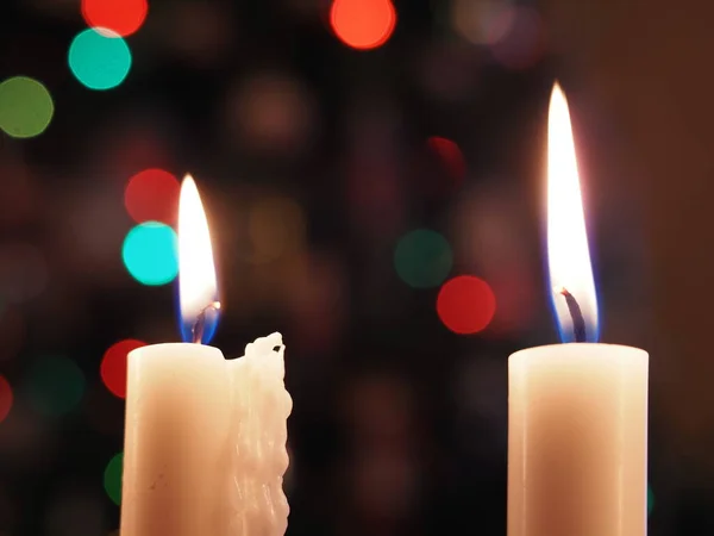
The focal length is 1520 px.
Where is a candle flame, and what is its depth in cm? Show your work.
Location: (567, 231)
Endpoints: (555, 86), (578, 341)
Size in pixels = sqrt((578 - 555)^2 + (341 - 86)^2) = 256 px
Physical size: about 4.1 cm
Depth = focal length * physical size / size in pixels = 1520 * 4.1 / 256 = 24.3 cm
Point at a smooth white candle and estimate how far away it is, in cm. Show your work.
Location: (576, 392)
Endpoints: (558, 88), (580, 535)
Size in pixels = sqrt((580 - 558)^2 + (535 - 88)^2) = 448 px
Physical size: about 6.7 cm
Depth = focal length * physical size / size in pixels = 1520 * 6.7 / 448 = 22.7 cm
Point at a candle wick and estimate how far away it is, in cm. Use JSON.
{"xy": [575, 316], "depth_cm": 23.7}
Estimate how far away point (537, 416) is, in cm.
22.9
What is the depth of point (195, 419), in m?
0.248
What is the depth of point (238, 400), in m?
0.256
